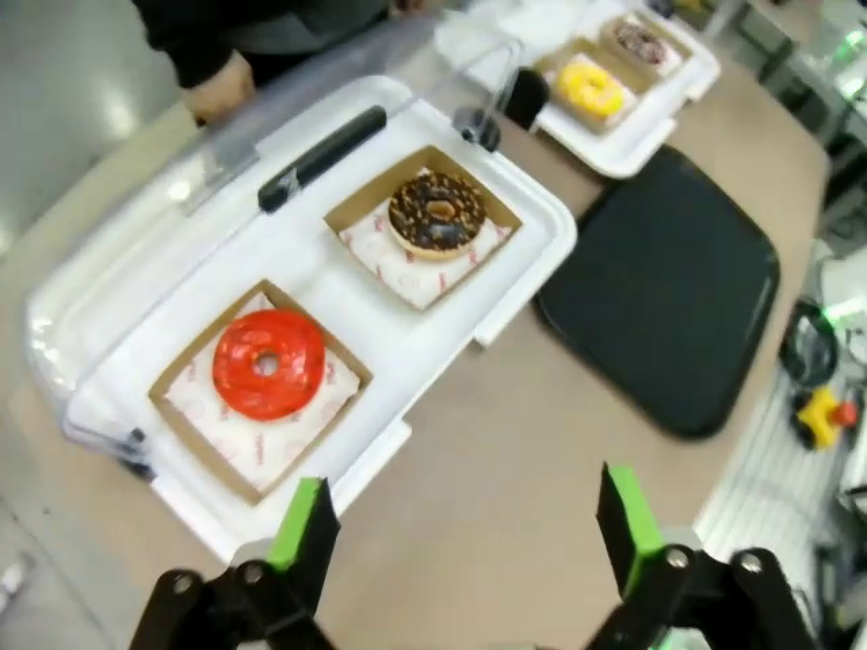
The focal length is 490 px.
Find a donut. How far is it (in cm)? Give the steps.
Position in the image: (268, 358)
Edge pixels: (268, 309), (268, 420)
Size in the image = 420 - 309 = 111 px
True size ≈ 9.1 cm
Distance from the camera = focal length · true size / size in the image = 490 · 9.1 / 111 = 40.2 cm
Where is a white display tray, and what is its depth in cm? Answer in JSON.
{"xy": [88, 308], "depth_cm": 22.7}
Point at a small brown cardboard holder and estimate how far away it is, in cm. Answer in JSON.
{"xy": [197, 443], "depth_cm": 36.2}
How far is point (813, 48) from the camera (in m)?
1.191
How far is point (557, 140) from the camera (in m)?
0.530
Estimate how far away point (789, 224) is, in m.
0.598
